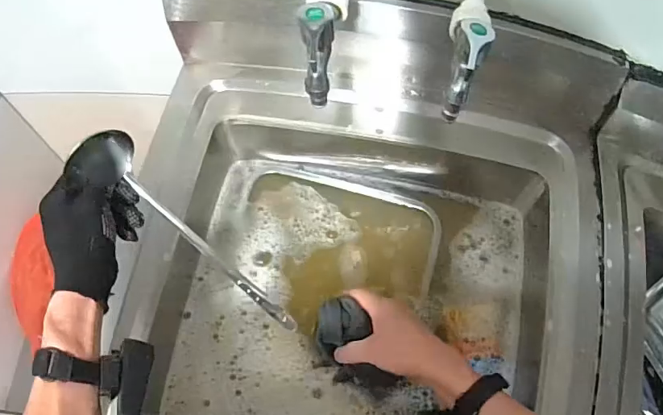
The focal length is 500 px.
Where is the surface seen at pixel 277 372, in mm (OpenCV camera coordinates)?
(-67, 211, 610)

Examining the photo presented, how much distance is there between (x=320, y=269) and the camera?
0.669 metres

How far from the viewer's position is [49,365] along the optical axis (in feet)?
1.095

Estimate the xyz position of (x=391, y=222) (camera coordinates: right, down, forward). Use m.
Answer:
(0.086, 0.020, 0.708)

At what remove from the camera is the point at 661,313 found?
2.023 feet

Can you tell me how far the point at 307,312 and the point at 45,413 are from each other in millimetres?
379

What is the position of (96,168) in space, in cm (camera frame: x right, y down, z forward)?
(-20.5, -4.0, 40.5)

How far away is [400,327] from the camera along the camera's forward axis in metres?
0.534

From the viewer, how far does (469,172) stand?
719mm

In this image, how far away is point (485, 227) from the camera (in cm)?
69.6

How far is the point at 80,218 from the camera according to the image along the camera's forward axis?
0.398 meters

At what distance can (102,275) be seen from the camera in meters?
0.399

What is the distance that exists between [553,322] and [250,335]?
1.263ft

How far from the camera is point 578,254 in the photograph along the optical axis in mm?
556
